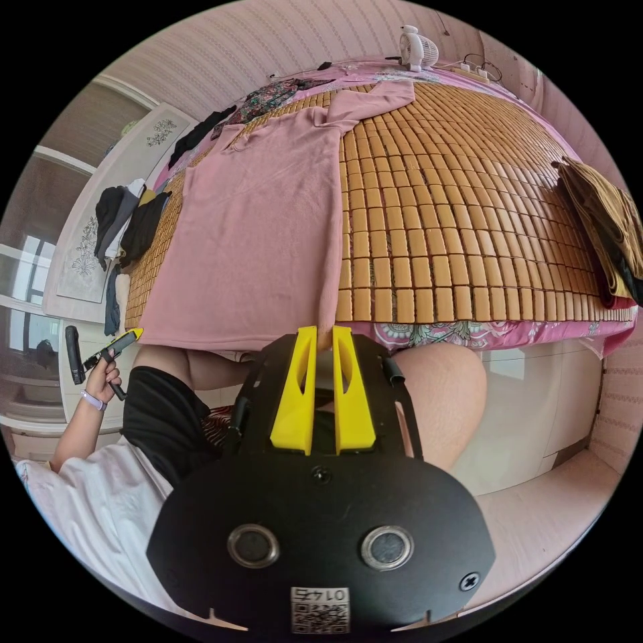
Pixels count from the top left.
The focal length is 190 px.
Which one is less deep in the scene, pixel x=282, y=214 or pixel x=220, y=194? Pixel x=282, y=214
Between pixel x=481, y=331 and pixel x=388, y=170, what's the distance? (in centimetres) 32.3 cm
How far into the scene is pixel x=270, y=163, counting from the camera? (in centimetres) 37.8 cm
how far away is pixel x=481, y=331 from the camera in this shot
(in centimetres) 21.6 cm
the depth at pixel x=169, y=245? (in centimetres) 52.3 cm
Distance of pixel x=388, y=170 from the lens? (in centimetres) 26.7 cm
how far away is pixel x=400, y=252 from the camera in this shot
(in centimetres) 24.8 cm
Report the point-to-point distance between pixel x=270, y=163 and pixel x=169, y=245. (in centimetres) 47.7 cm
